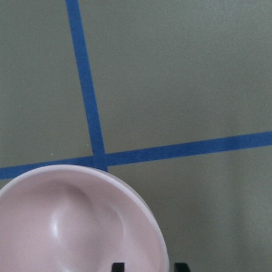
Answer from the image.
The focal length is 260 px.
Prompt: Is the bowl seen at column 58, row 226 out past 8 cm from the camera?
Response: yes

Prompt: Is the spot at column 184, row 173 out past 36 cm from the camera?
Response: no

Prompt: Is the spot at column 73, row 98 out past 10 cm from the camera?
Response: yes

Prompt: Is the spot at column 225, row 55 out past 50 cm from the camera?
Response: no

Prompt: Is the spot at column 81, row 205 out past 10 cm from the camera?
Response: yes

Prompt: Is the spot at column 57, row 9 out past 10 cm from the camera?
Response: yes

